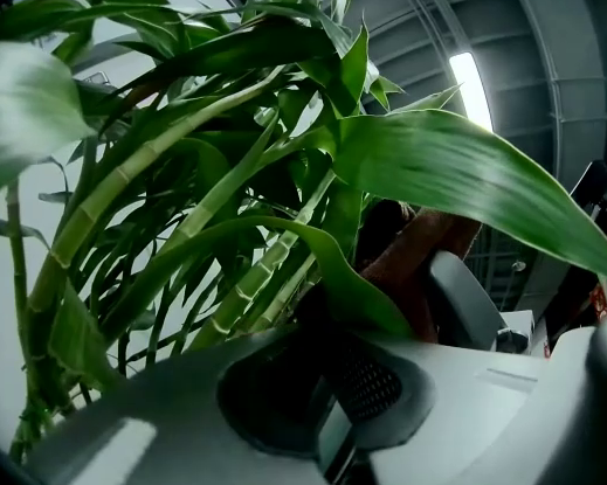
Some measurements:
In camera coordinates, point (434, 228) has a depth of 9 centimeters.
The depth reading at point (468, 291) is 7 centimeters.
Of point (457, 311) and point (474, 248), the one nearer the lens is point (457, 311).
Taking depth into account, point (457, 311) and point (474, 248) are 286 centimeters apart.
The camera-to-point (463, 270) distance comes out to 8 centimeters.
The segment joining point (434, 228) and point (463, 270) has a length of 3 centimeters.
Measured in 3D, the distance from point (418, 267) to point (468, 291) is 3 centimeters.
